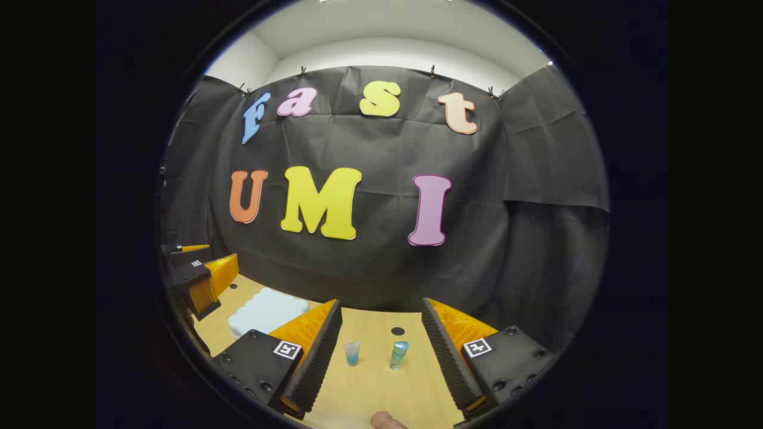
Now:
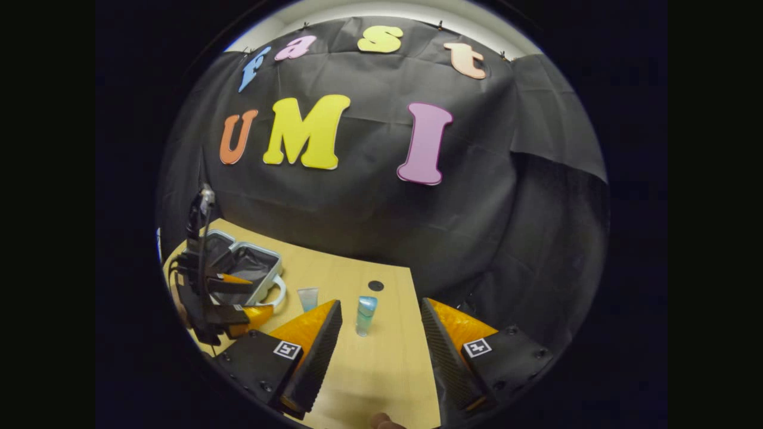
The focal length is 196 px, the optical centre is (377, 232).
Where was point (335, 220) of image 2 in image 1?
[355, 280]
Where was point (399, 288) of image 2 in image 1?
[417, 330]
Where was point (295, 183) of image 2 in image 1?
[316, 250]
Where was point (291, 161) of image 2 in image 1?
[310, 230]
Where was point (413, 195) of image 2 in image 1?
[422, 253]
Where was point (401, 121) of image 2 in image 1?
[408, 193]
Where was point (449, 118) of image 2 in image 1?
[449, 184]
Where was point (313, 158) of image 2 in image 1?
[332, 230]
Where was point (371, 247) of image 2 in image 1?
[389, 301]
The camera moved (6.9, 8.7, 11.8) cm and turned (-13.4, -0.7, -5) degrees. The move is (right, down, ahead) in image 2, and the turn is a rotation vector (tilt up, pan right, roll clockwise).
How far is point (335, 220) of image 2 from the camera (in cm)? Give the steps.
Match in image 1: (355, 280)
Lens distortion: too large to triangulate
Depth by eye ≈ 75.3 cm
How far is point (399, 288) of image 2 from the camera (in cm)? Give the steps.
Match in image 1: (417, 330)
Lens distortion: too large to triangulate
Depth by eye ≈ 68.0 cm
